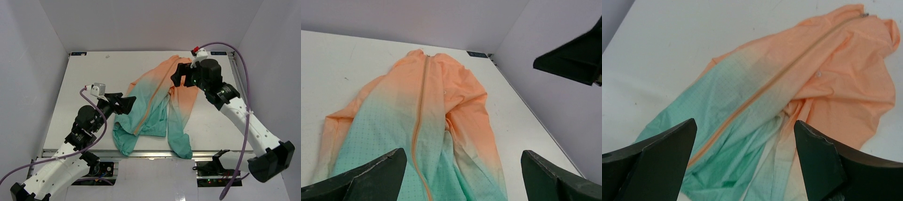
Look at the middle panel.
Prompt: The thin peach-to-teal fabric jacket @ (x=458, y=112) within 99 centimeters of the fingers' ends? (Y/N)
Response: Y

